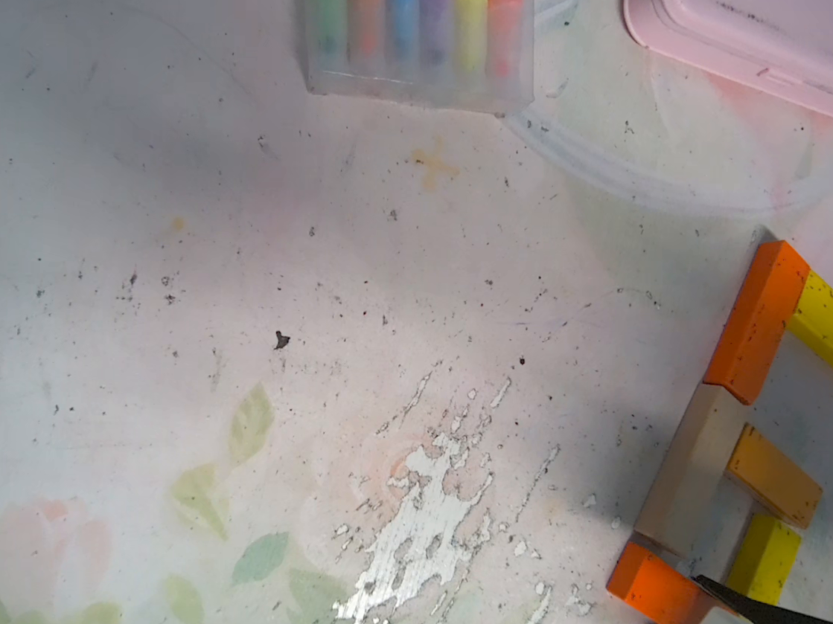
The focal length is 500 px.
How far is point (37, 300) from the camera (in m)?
0.175
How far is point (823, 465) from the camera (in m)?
0.339
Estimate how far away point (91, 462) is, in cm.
18.4
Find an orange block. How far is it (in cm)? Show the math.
Location: (770, 294)
Edges: (729, 391), (790, 246)
Size in pixels = sqrt((790 - 729)^2 + (391 - 246)^2) = 157 px
Actual size: about 8.8 cm
Depth = focal length * actual size / size in pixels = 500 * 8.8 / 157 = 28.0 cm
